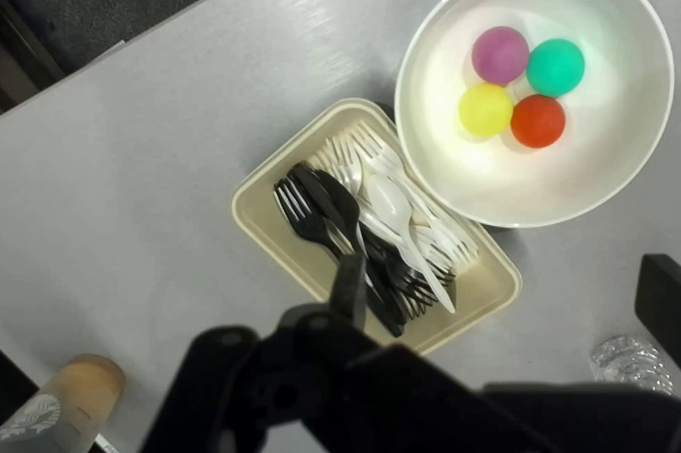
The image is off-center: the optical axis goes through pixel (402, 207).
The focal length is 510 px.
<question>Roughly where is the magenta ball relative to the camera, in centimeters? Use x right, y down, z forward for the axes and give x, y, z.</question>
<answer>[6.8, -10.2, 34.4]</answer>
